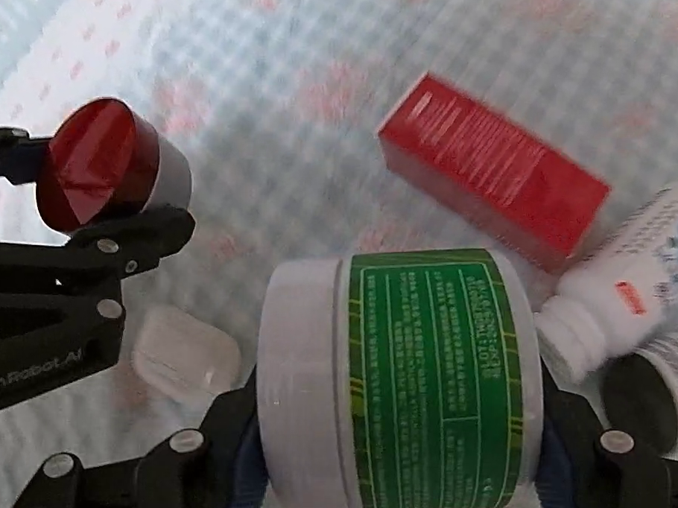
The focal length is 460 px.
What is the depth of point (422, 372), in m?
0.088
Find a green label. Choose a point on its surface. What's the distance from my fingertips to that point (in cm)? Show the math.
Where the fingertips would meet: pixel (400, 364), depth ~ 12.9 cm
Green label: pixel (432, 340), depth ~ 9.1 cm
Forward = object depth - fingertip depth = 9.1 - 12.9 = -3.8 cm
Right of the fingertips ~ 0.6 cm
Down from the fingertips ~ -1.6 cm
Straight-line distance = sqrt(forward**2 + right**2 + down**2) = sqrt((-3.8)**2 + 0.6**2 + (-1.6)**2) = 4.2 cm
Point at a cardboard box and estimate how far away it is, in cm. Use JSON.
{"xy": [444, 142], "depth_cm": 19.0}
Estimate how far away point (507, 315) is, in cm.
9.5
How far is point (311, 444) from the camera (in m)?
0.083
